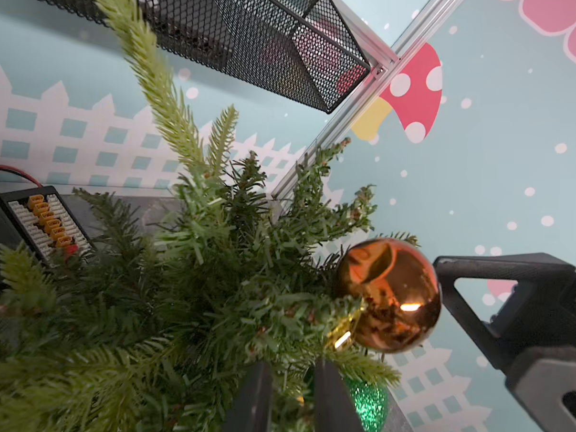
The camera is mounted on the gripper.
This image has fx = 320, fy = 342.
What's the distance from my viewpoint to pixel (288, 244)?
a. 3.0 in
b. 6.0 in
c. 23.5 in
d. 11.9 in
b. 6.0 in
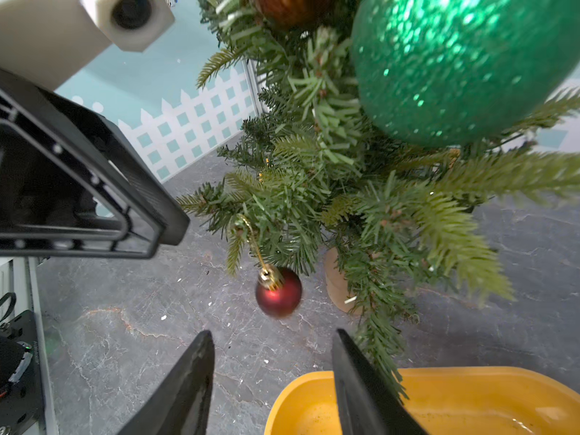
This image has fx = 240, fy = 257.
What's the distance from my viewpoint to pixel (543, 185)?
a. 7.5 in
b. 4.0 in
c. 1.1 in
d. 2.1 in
b. 4.0 in
